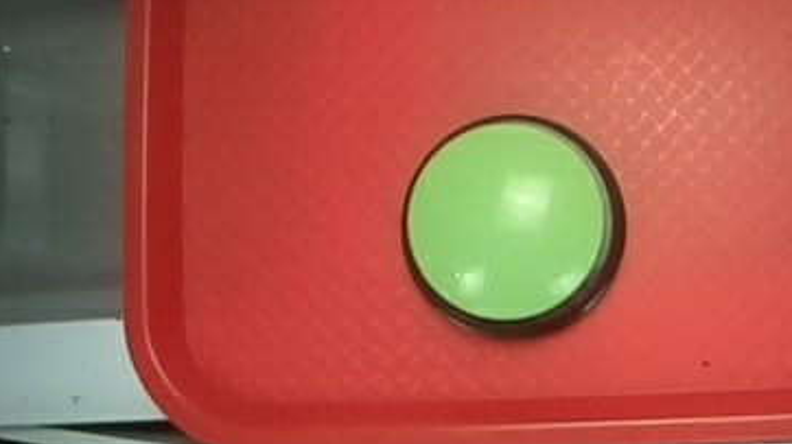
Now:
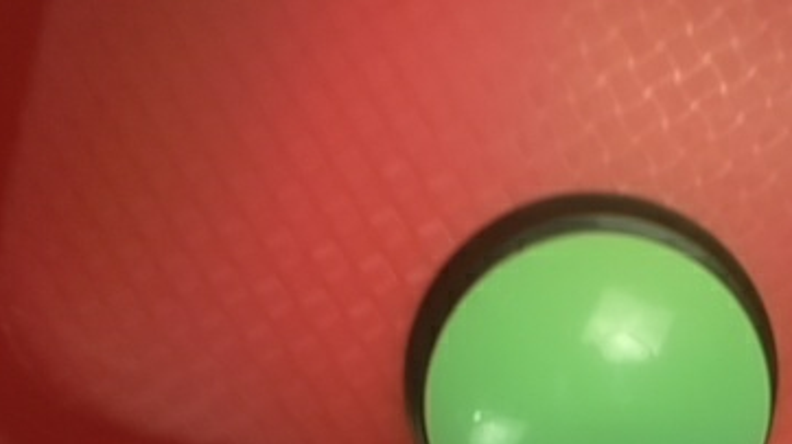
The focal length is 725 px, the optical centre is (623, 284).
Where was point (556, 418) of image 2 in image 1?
[516, 298]
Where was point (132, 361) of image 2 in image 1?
[279, 354]
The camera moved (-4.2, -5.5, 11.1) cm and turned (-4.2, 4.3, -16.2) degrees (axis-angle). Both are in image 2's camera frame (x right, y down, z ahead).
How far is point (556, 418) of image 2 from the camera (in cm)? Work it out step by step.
In image 1: (516, 298)
Lens distortion: small
With the camera's turn undone = (516, 298) rotated by (4.2, -4.3, 16.2) degrees = (468, 207)
Shift in y = 207 - 418 = -211 px
Pixels from centre = 207 - 284 = -77 px
Depth = (focal length * move down - pixels from centre * move ahead) / shift = (725 * (-5.5) - (-77) * 11.1) / (-211) = (-3987.5 - (-854.7)) / (-211) = -3132.8 / (-211) = 14.8 cm
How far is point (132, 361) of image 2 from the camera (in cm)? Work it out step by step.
In image 1: (279, 354)
Lens distortion: too large to triangulate
Estimated depth ≈ 17.2 cm
